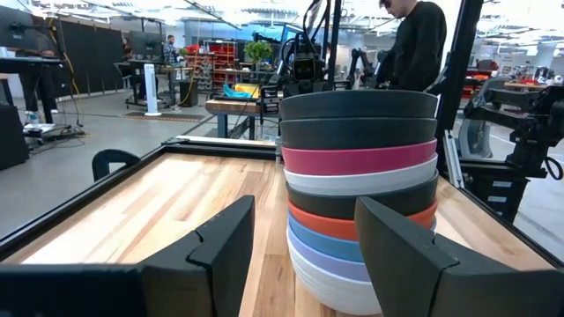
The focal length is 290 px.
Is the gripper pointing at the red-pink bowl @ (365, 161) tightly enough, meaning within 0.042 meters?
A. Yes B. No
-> B
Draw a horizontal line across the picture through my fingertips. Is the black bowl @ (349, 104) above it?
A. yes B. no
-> A
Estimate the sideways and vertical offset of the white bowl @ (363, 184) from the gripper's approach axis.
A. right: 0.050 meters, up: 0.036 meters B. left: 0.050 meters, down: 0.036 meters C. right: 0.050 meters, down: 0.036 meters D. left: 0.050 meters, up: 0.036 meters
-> C
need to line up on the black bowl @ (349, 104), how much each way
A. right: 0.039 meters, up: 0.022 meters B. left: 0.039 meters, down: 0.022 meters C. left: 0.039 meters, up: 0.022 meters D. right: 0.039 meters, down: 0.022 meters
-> A
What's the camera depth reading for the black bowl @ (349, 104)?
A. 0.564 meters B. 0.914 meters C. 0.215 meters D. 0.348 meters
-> C
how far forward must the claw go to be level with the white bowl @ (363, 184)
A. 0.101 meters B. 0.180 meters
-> A
